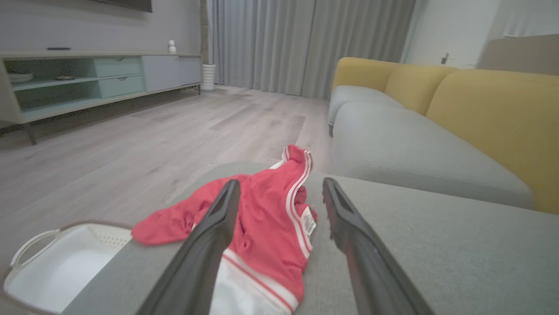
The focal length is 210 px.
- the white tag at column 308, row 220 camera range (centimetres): 28.7
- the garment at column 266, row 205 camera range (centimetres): 29.5
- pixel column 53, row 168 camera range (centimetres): 101.4
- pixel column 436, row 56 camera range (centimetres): 209.8
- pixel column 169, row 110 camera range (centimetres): 210.3
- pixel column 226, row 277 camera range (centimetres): 23.8
